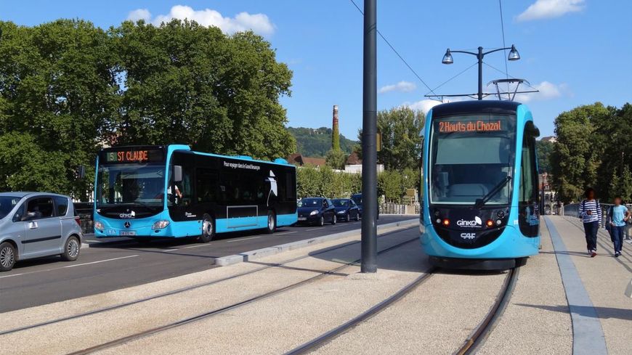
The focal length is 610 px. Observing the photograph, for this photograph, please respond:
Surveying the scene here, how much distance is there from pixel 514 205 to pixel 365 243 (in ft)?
9.28

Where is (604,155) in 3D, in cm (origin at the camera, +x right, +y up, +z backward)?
(3426, 259, -7238)

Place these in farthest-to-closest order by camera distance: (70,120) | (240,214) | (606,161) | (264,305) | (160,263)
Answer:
(606,161), (70,120), (240,214), (160,263), (264,305)

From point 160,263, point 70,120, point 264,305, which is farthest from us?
point 70,120

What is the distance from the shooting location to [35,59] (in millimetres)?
34812

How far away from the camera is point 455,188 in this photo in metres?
11.5

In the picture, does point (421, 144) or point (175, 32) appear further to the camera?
point (175, 32)

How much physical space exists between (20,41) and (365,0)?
101 feet

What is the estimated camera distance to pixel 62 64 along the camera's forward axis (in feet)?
106

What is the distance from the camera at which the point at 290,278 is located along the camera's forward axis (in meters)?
11.5

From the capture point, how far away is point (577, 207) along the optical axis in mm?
50812

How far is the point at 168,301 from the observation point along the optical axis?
9164 mm

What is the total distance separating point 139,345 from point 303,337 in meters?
1.74

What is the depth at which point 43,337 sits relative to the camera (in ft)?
22.4

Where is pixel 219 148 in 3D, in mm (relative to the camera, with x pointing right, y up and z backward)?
(-5507, 1663, -34906)

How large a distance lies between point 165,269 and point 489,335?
8.56 meters

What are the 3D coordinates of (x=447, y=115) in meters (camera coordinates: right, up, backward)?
(2.58, 1.21, -11.94)

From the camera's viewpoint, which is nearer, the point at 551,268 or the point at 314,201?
the point at 551,268

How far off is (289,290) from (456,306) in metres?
2.87

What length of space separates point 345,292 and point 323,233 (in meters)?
15.9

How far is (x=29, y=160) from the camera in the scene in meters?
32.4

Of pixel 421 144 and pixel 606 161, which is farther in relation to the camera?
pixel 606 161

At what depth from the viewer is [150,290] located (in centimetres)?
1029
